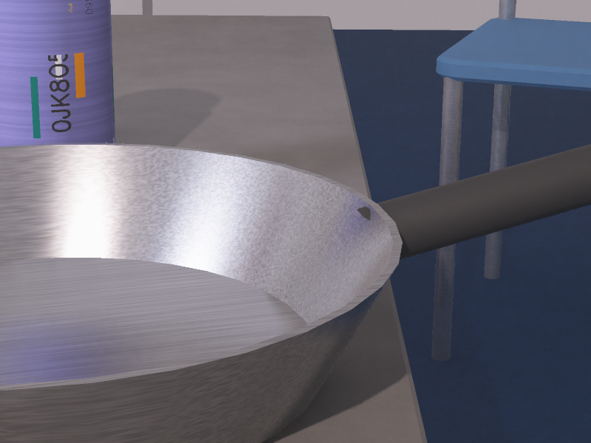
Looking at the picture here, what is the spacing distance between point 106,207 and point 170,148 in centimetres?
3.6

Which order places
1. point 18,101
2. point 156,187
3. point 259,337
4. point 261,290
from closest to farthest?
point 259,337 → point 261,290 → point 156,187 → point 18,101

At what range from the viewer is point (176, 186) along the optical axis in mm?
527

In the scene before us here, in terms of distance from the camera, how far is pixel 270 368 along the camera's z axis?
35.0 centimetres

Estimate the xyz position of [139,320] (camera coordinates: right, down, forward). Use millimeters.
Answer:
(-56, 35, 463)

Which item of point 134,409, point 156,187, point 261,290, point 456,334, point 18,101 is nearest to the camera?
point 134,409

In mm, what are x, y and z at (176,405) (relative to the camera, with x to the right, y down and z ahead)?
(-31, 48, 336)

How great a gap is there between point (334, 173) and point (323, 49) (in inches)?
14.07

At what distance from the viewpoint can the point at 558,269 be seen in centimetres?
235.4

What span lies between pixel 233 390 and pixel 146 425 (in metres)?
0.025

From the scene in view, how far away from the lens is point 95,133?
1.952 ft

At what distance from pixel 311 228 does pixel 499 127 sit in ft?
5.820

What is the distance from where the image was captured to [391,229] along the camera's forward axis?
1.419 feet

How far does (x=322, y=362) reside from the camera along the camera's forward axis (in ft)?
1.240

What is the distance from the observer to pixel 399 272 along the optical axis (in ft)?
7.638

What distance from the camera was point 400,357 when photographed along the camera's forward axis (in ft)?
1.467

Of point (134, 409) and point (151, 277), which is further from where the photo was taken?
point (151, 277)

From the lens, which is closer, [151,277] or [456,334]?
[151,277]

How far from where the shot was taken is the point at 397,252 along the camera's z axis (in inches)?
16.16

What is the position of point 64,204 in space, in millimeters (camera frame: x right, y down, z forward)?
(-94, -7, 531)

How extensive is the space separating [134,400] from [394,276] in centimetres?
199.5

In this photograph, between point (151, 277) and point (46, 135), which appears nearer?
point (151, 277)

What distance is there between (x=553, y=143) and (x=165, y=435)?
117.04 inches
